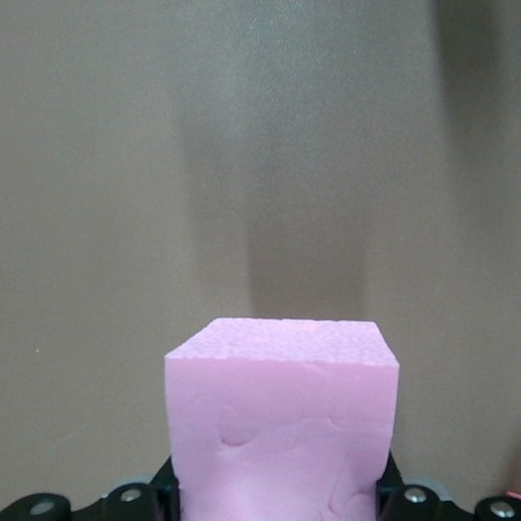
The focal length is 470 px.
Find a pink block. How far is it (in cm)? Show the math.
Location: (282, 406)
Opposite edges: (171, 448), (389, 448)
Size in pixels = 389 - 171 = 218 px
Real size ~ 5.7 cm
Depth = focal length * real size / size in pixels = 470 * 5.7 / 218 = 12.3 cm
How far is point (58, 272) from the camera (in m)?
0.254
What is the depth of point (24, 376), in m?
0.262
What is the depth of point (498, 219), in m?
0.240
